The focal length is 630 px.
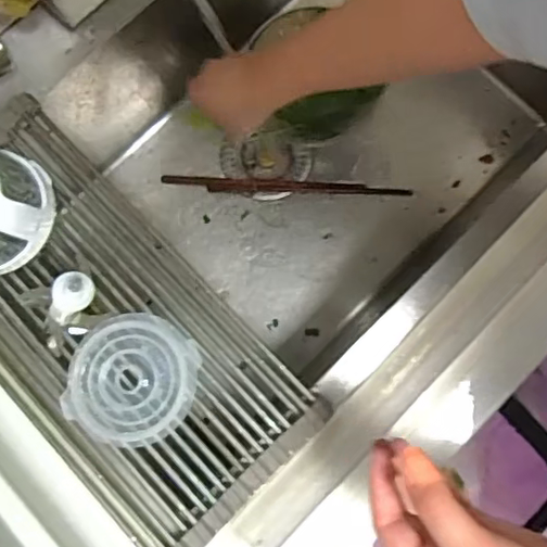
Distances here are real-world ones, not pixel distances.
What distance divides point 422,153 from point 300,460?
0.40 m

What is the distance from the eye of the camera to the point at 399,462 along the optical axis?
35.4 centimetres

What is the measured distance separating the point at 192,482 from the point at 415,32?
0.38 meters

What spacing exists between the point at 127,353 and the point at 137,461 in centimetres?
8.4

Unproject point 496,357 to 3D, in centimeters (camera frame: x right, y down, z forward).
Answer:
(18.4, 6.7, 52.2)

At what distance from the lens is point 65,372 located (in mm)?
527

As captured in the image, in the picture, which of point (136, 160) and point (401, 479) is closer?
point (401, 479)

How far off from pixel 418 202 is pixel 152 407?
15.38 inches

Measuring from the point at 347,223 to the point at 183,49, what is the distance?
0.918 feet

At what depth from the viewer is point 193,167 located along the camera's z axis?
2.479 ft

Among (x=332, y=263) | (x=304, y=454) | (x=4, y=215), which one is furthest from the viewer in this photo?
(x=332, y=263)

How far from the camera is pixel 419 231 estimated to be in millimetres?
730

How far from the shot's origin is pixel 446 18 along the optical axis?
0.39 meters

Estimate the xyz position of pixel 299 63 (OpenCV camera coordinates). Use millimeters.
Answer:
(20, -165, 473)

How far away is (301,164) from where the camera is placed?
742 millimetres

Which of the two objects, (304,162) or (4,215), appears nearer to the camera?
(4,215)

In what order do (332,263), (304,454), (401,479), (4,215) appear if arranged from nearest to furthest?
(401,479)
(4,215)
(304,454)
(332,263)

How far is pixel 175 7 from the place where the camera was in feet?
2.21

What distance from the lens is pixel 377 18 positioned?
415mm

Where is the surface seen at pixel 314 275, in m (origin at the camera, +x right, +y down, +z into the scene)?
(0.048, -0.001, 0.733)

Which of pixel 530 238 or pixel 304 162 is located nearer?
pixel 530 238

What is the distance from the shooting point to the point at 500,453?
2.280 feet

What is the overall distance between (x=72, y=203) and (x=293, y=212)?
28.3cm
